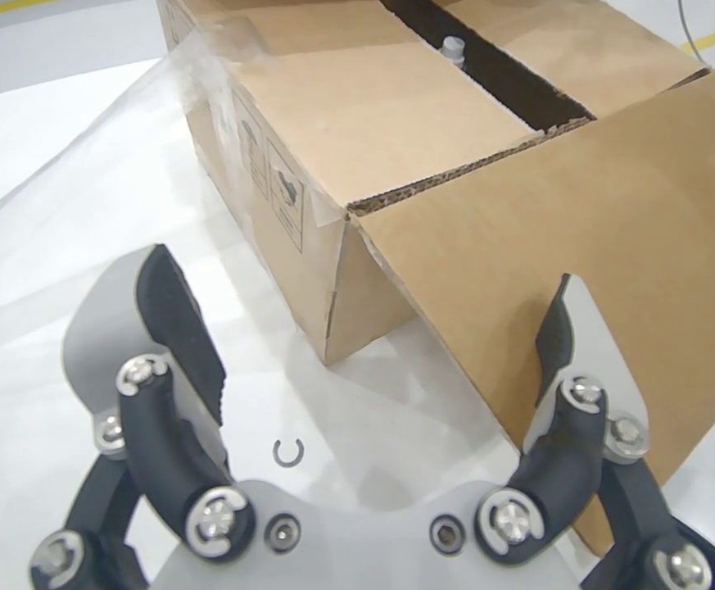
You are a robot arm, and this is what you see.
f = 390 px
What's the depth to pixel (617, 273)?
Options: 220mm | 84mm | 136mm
136mm
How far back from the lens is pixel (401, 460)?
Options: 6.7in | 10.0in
10.0in
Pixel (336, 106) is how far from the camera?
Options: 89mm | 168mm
168mm
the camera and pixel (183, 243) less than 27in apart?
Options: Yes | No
Yes
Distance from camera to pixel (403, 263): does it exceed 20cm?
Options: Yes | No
No
